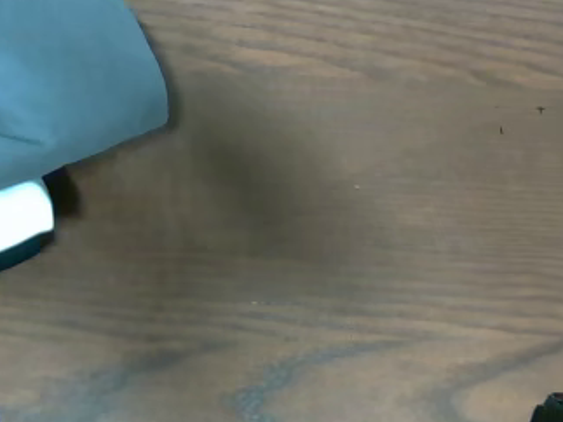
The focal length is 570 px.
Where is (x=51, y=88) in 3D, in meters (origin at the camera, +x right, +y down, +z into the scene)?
(-0.103, -0.055, 0.252)

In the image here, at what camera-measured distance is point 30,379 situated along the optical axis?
0.299m

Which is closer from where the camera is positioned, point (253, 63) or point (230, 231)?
point (230, 231)

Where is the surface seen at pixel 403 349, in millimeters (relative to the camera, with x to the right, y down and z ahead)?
(72, 82, 334)

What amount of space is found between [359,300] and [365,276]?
0.016 metres

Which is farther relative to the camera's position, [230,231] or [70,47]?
[230,231]

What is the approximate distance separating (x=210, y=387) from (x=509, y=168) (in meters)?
0.245

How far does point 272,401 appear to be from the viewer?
0.313 metres

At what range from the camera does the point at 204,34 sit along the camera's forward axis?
15.48 inches

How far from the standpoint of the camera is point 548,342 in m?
0.348

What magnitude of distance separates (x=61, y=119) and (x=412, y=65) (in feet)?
0.832

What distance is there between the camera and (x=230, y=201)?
0.352 m

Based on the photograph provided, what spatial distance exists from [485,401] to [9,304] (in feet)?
0.915

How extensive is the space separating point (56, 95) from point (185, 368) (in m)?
0.160

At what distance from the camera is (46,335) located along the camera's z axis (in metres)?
0.308

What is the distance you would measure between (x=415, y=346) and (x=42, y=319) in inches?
8.48

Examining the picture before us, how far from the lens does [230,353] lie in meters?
0.320

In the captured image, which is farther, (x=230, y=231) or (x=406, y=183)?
(x=406, y=183)

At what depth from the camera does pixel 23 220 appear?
0.267 m

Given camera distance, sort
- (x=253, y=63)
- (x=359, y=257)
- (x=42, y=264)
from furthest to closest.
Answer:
1. (x=253, y=63)
2. (x=359, y=257)
3. (x=42, y=264)

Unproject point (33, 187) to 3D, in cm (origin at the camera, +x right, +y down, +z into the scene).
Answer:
(-12.0, -1.1, 27.1)

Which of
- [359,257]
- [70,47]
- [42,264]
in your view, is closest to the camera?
[70,47]

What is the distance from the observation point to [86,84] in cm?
26.5
